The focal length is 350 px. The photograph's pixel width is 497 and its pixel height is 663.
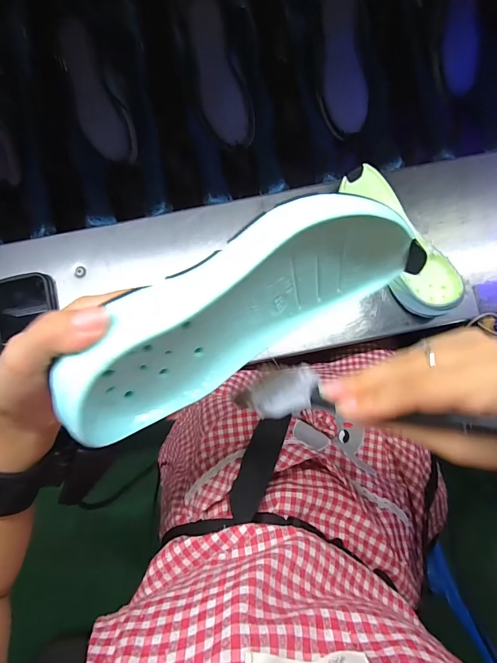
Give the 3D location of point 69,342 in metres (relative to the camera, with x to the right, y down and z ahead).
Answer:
(-0.081, 0.005, 0.159)

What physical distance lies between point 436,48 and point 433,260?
0.383m

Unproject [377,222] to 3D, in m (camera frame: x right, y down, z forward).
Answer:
(0.076, -0.065, 0.208)

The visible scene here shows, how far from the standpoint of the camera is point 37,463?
236mm

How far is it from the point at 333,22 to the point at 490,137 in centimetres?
31.3

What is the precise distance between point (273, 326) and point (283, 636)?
17.1cm

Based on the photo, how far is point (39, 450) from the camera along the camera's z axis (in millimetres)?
232

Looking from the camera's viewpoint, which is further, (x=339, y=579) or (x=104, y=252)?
(x=104, y=252)

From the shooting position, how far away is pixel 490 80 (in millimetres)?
586

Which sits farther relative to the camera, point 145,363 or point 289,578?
point 289,578

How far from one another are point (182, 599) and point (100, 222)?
20.07 inches

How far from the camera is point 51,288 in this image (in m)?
0.501

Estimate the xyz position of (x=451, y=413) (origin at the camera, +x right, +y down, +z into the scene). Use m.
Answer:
(0.096, 0.039, 0.167)

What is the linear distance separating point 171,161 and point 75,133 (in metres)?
0.155

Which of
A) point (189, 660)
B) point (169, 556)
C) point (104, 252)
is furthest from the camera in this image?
point (104, 252)

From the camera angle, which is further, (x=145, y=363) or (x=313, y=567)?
(x=313, y=567)

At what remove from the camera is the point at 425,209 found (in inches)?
20.10

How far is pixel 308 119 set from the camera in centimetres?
59.1

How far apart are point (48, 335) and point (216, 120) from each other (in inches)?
20.66

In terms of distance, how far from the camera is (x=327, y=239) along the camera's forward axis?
8.24 inches

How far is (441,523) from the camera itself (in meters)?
0.488

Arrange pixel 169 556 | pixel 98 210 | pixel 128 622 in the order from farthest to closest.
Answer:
pixel 98 210 > pixel 169 556 > pixel 128 622

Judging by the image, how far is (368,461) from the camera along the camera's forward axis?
421mm
